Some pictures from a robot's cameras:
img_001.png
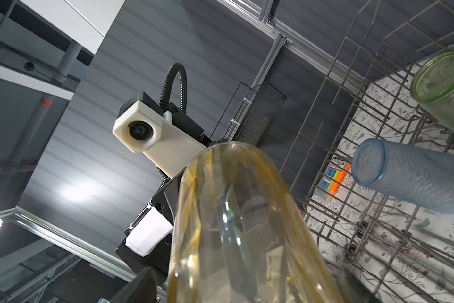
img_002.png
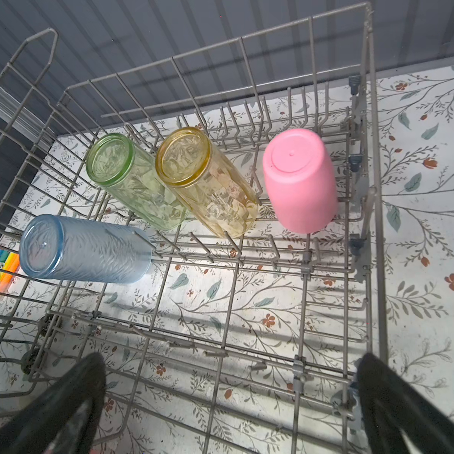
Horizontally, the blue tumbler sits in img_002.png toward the left.
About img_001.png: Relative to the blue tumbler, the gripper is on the left.
